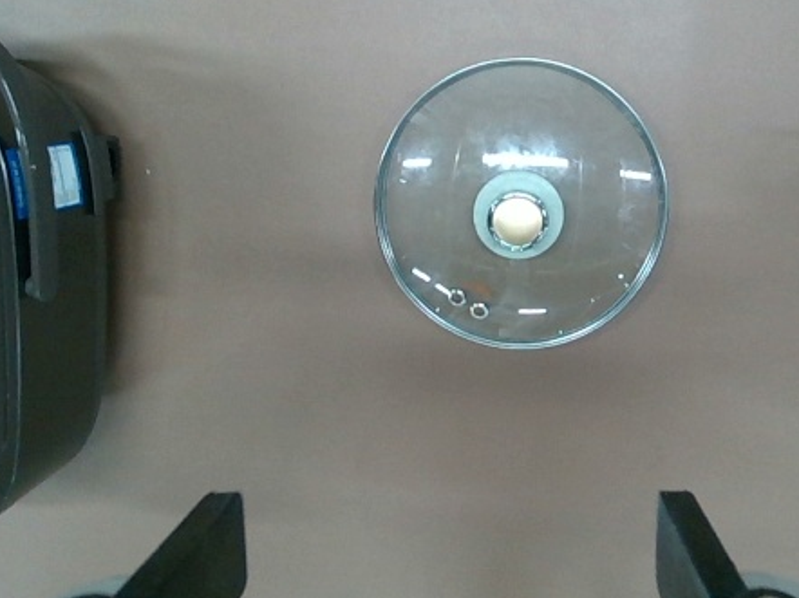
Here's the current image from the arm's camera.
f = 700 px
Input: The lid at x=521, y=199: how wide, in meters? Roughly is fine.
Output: about 0.24 m
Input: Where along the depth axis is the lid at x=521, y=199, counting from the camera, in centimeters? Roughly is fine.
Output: about 52 cm
